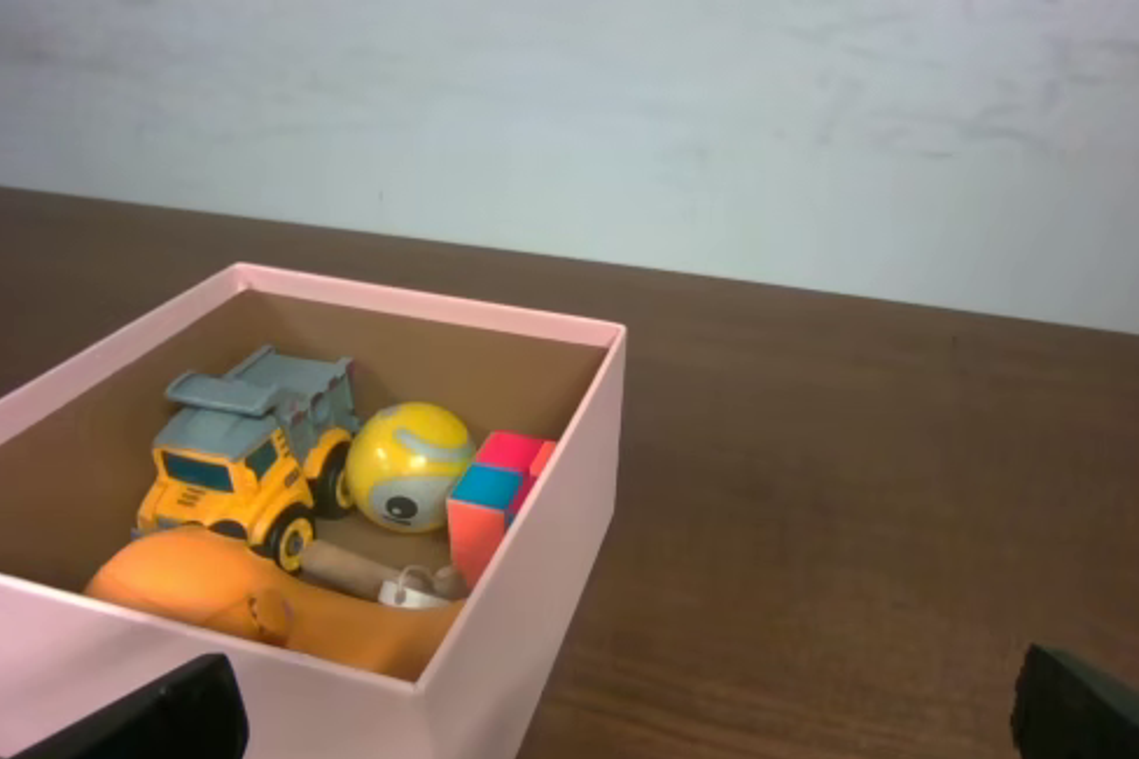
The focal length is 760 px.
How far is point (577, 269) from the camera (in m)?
0.614
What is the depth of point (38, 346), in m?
0.477
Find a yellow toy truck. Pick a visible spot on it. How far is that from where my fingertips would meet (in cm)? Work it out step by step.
Where the fingertips would meet: pixel (607, 695), depth ≈ 9.5 cm
Yellow toy truck: pixel (255, 440), depth ≈ 29.7 cm
Forward = object depth - fingertip depth = 29.7 - 9.5 = 20.2 cm
Right of the fingertips ≈ -13.9 cm
Down from the fingertips ≈ -2.6 cm
Distance = √(forward² + right² + down²) = √(20.2² + (-13.9)² + (-2.6)²) = 24.7 cm
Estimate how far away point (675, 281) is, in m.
0.605
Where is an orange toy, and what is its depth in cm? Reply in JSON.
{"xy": [187, 575], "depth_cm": 23.4}
